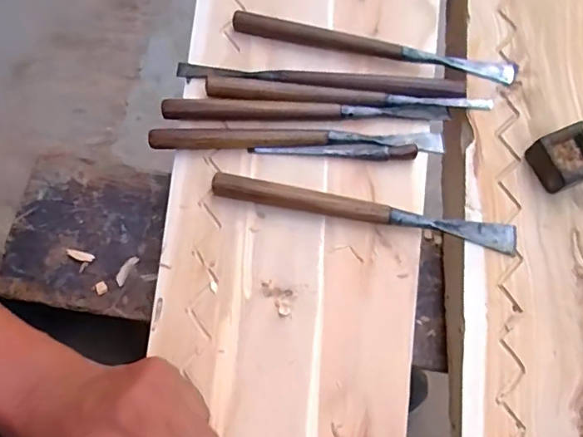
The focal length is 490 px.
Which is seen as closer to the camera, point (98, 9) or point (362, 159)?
point (362, 159)

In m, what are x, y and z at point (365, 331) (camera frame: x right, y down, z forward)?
(0.058, 0.088, 0.386)

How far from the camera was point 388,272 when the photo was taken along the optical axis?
402 millimetres

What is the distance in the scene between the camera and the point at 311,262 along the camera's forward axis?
40.2 cm

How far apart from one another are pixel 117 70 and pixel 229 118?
32.77 inches

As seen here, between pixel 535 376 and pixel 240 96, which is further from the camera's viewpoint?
pixel 240 96

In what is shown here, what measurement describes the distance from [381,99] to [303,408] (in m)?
0.268

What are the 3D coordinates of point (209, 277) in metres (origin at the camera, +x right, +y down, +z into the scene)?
(-0.065, 0.047, 0.394)

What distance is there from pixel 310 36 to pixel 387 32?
0.080 m

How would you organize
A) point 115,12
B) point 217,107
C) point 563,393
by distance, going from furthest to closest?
point 115,12 > point 217,107 > point 563,393

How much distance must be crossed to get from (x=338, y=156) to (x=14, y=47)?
1.177m

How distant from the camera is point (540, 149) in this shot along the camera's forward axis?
405mm

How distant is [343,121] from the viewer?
436 millimetres

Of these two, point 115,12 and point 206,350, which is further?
point 115,12

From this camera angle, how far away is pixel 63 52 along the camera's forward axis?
4.041ft

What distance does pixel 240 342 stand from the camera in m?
0.381

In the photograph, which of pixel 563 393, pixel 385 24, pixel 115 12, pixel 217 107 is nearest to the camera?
pixel 563 393

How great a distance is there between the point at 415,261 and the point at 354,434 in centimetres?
14.2

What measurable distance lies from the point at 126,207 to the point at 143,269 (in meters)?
0.065

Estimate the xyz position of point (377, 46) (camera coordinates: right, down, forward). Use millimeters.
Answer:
(80, -159, 454)

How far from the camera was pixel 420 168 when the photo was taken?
433 millimetres

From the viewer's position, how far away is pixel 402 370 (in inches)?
14.81

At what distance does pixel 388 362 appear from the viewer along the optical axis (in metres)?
0.378
